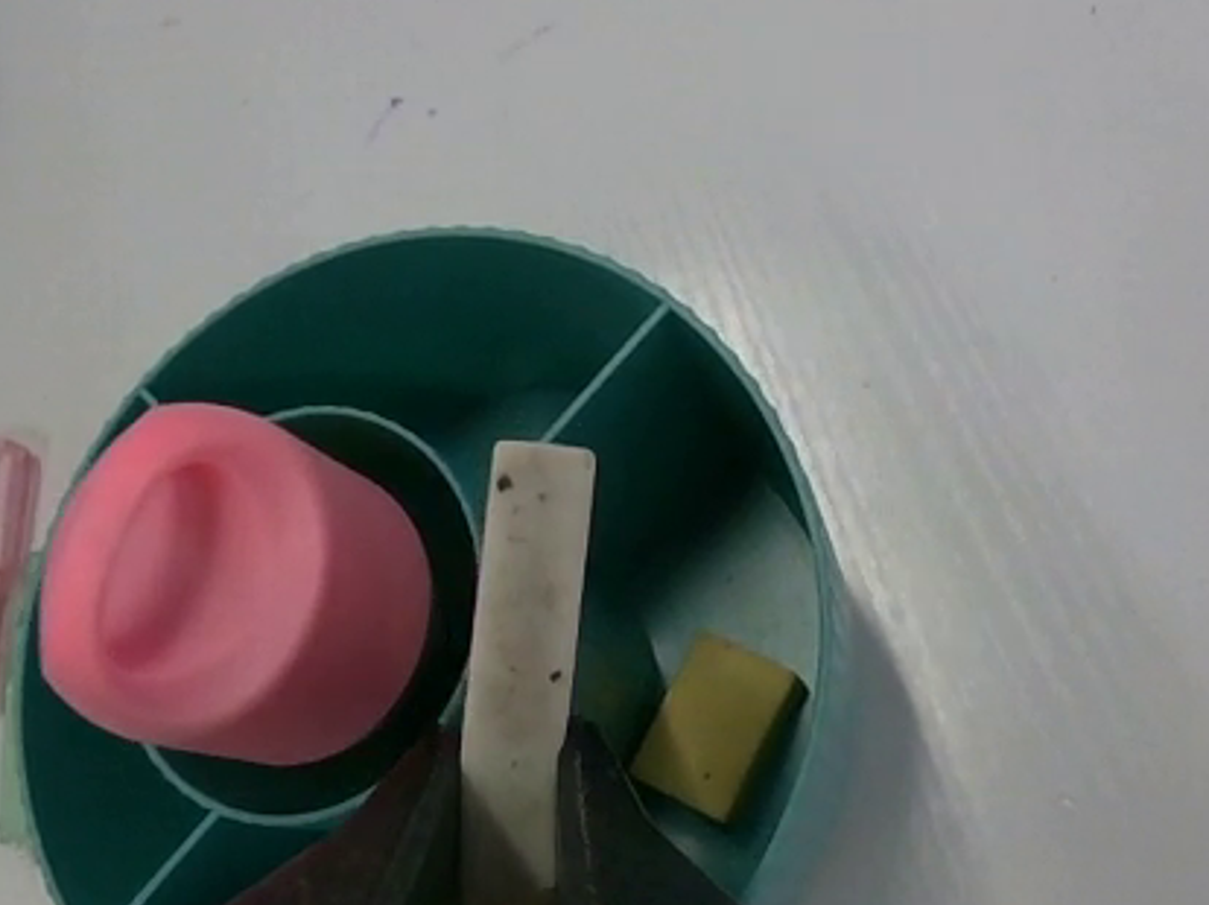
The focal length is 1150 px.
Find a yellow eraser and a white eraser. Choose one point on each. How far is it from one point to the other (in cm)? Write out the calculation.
Yellow eraser: at (728, 705), depth: about 21.8 cm
White eraser: at (535, 544), depth: about 13.3 cm
Gap across the image: about 4.4 cm
Depth gap = 21.8 - 13.3 = 8.5 cm
Total distance = sqrt(gap across the image^2 + depth gap^2) = sqrt(4.4^2 + 8.5^2) = 9.6 cm
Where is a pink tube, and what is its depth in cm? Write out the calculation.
Location: (235, 594)
Edges: (49, 544), (426, 627)
Span in pixels = sqrt((426 - 49)^2 + (627 - 544)^2) = 386 px
Real span: about 4.7 cm
Distance = focal length * real span / span in pixels = 1150 * 4.7 / 386 = 14.0 cm
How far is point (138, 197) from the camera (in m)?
0.358
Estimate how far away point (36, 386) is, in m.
0.355
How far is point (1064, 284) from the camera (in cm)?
25.8
